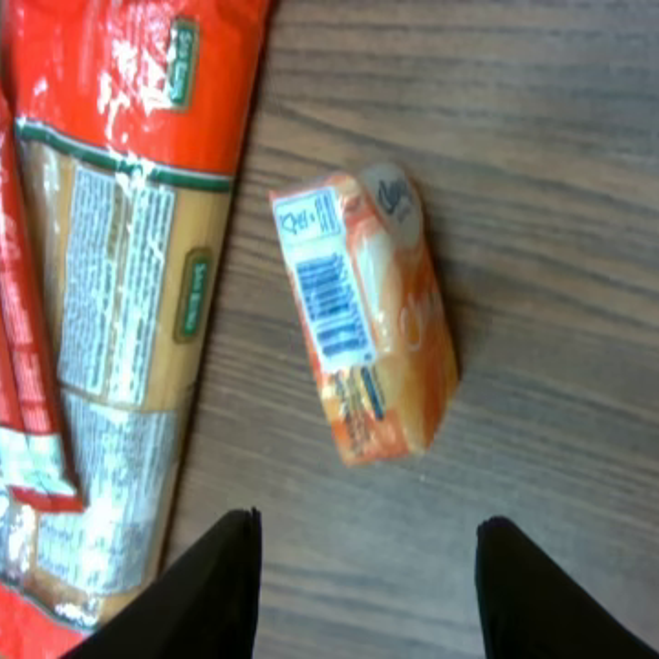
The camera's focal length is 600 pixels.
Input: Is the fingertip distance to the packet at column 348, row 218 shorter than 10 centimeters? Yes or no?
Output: yes
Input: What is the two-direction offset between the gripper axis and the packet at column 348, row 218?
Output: 0.5 centimeters left and 3.6 centimeters up
